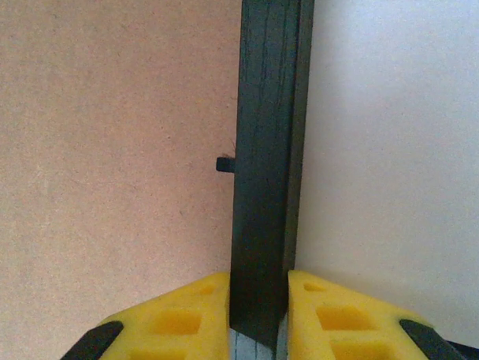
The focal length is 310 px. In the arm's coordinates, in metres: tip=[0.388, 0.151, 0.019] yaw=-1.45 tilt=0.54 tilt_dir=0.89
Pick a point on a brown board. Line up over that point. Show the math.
Brown board: pixel (111, 139)
Where the gripper would land: (258, 288)
Gap right in the image ≈ -0.062 m
Gap up in the image ≈ 0.047 m
Image right, in the arm's axes = (cos(yaw), sin(yaw)) = (cos(-1.45), sin(-1.45)) = (0.121, -0.993)
Image up, in the arm's axes = (-sin(yaw), cos(yaw)) = (0.993, 0.121)
Move = gap right × image right + gap up × image up = -0.062 × (0.121, -0.993) + 0.047 × (0.993, 0.121) = (0.039, 0.067) m
Target = tip + move = (0.388, 0.151) + (0.039, 0.067) = (0.427, 0.218) m
Length of the move = √(0.039² + 0.067²) = 0.078 m
Lined up before moving (within 0.02 m)? 0.078 ≥ 0.02, so no
